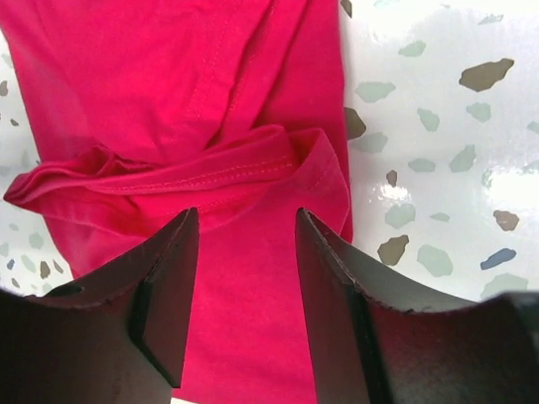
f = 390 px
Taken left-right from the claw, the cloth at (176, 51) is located 4 centimetres left.
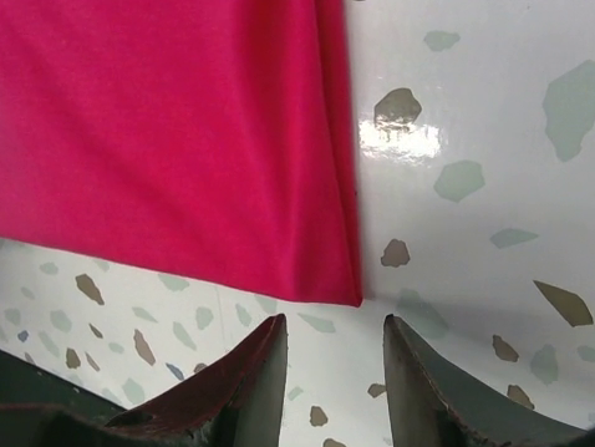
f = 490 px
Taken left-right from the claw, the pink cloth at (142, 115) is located 6 centimetres left.
